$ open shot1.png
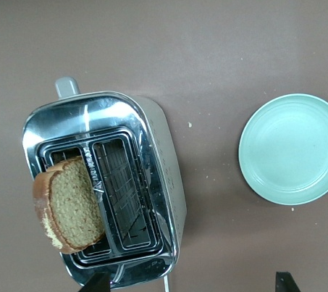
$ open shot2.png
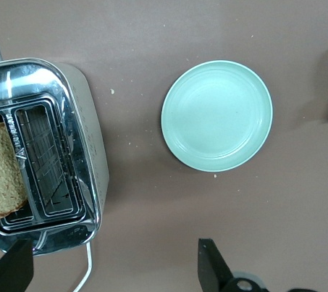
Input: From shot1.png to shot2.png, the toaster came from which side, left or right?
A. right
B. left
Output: A
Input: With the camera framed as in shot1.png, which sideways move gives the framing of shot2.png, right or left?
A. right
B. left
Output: A
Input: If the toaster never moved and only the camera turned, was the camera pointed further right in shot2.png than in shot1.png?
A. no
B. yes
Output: B
